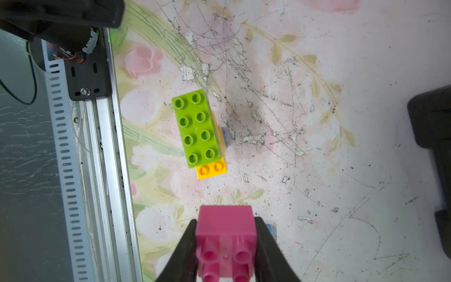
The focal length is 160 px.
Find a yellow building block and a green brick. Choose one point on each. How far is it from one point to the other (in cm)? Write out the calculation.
Yellow building block: at (215, 168), depth ≈ 16.5 cm
Green brick: at (191, 105), depth ≈ 14.7 cm
Offset in the image plane ≈ 6.2 cm
Depth offset = 16.5 - 14.7 = 1.8 cm
Distance = sqrt(offset in the image plane^2 + depth offset^2) = sqrt(6.2^2 + 1.8^2) = 6.5 cm
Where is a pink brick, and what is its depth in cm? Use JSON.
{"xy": [226, 231], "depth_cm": 7.9}
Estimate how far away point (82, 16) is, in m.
0.081
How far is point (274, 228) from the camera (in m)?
0.259
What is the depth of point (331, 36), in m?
0.238
